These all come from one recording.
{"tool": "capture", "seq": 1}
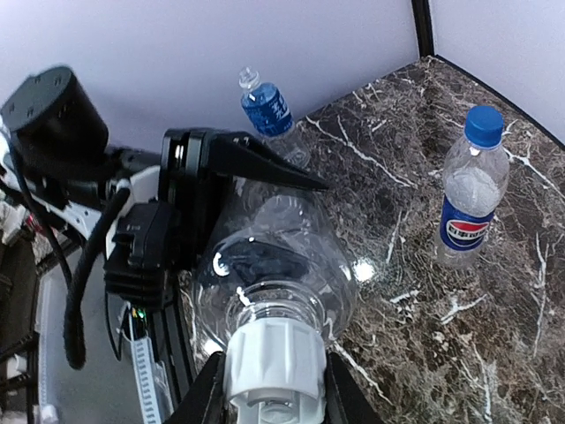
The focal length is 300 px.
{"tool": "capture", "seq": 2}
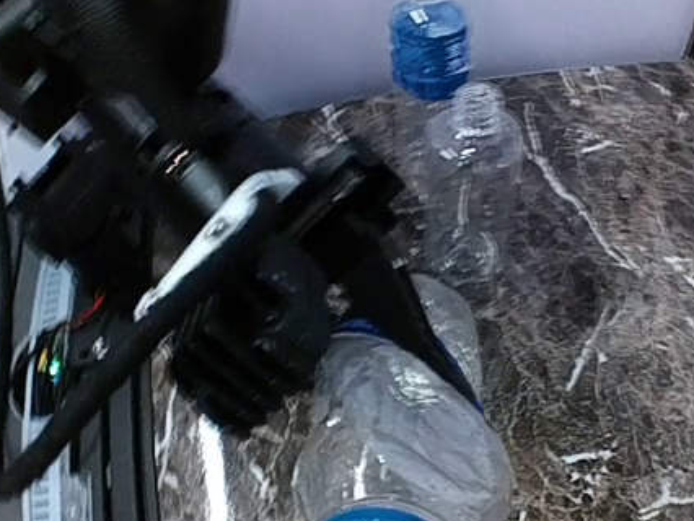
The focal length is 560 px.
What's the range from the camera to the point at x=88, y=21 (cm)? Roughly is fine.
Roughly 14 cm.
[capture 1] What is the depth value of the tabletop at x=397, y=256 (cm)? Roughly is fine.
Around 39 cm.
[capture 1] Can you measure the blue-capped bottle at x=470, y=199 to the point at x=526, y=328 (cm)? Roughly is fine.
About 21 cm.
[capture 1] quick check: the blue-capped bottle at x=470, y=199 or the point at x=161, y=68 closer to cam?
The nearer one is the blue-capped bottle at x=470, y=199.
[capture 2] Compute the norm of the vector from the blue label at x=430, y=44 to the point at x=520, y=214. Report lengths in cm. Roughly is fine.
~18 cm
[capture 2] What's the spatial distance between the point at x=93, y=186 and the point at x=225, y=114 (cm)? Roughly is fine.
Around 24 cm.
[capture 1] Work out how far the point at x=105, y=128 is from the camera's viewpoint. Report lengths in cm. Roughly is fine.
19 cm or so.
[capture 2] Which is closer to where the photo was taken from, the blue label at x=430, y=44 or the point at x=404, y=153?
I'd say the blue label at x=430, y=44.
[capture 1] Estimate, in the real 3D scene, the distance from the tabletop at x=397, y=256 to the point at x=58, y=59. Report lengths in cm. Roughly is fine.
Just about 65 cm.
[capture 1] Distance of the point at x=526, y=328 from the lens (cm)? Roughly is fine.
It's 26 cm away.
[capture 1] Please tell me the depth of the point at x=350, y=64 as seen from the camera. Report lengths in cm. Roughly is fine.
Somewhere near 61 cm.
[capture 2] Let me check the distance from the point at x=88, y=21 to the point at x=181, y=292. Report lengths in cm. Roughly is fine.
Roughly 10 cm.
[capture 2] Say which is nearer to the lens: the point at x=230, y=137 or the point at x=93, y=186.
The point at x=230, y=137 is nearer.
